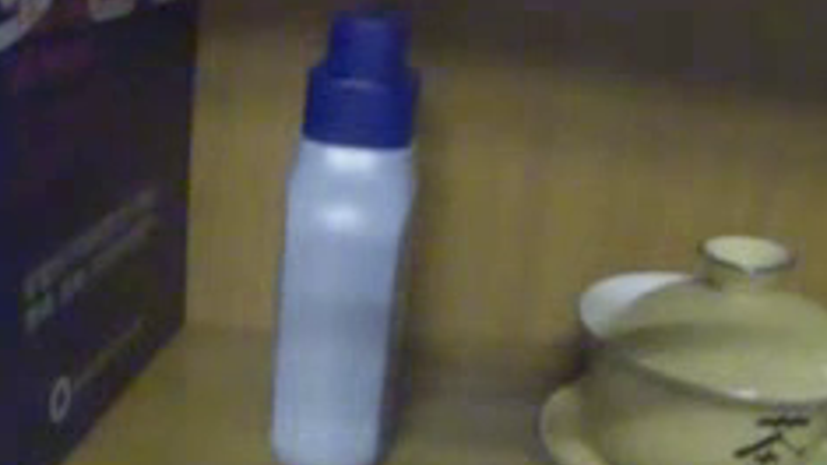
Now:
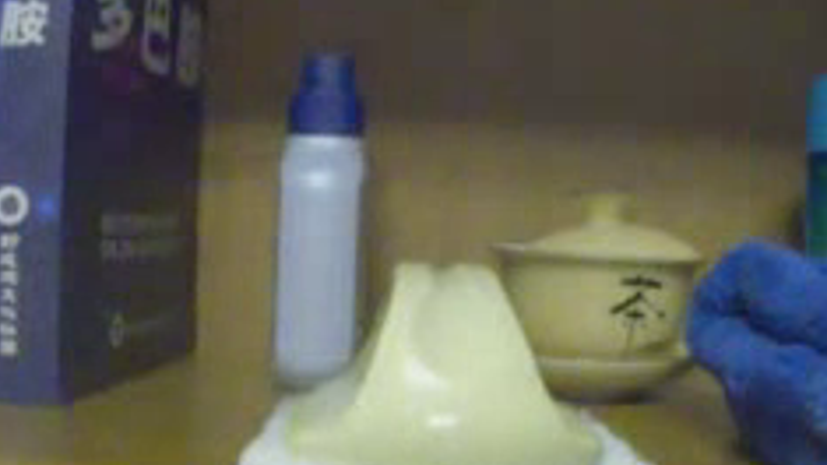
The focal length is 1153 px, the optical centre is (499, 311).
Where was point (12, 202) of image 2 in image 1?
out of view
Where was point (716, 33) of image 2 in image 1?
out of view
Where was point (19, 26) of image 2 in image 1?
out of view
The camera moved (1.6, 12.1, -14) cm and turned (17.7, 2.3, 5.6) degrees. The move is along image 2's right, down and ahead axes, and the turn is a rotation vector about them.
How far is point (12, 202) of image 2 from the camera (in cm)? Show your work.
Same point in image 1: out of view, so can't triangulate
Depth by eye ≈ 35.0 cm
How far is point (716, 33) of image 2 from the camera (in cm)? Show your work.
Same point in image 1: out of view, so can't triangulate
Depth by eye ≈ 51.8 cm
